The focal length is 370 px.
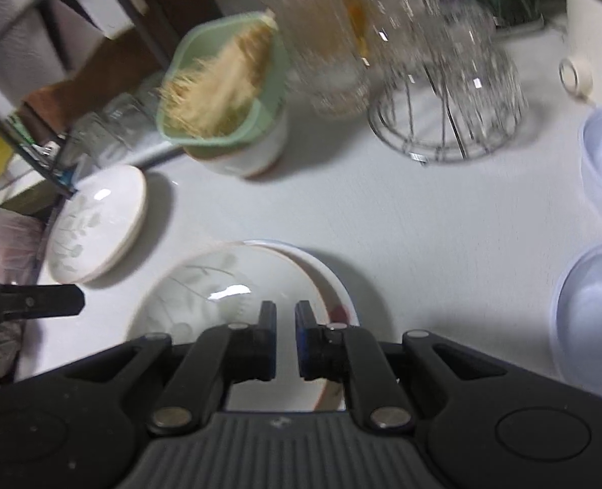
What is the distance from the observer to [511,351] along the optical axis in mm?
233

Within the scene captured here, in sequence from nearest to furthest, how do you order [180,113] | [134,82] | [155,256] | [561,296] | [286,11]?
[561,296] < [286,11] < [180,113] < [155,256] < [134,82]

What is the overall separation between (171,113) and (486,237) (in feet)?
1.100

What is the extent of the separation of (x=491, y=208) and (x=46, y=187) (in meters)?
0.771

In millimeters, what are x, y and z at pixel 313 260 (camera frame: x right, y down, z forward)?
(10, 13, 290)

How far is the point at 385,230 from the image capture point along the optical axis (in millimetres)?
322

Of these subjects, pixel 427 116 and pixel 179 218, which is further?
pixel 179 218

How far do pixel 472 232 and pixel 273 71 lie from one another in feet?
0.726

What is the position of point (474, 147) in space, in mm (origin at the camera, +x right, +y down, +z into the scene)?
(172, -92, 329)

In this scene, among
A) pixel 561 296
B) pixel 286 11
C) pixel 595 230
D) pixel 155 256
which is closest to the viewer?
pixel 561 296

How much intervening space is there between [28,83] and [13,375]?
1.332 ft

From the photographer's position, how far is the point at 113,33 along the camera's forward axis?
13.13 inches

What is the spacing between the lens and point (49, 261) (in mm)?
429

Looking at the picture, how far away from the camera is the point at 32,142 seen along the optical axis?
541 millimetres

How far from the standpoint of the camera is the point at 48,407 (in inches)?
1.97

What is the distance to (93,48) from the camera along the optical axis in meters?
0.356

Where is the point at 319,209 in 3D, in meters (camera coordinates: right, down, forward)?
(0.018, -0.034, 0.360)

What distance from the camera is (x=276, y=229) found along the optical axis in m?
0.365

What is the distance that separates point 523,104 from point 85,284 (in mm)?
570

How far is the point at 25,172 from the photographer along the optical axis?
717 millimetres

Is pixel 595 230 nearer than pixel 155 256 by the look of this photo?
Yes

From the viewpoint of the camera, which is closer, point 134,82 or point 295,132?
point 295,132

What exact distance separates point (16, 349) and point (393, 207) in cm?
50.9
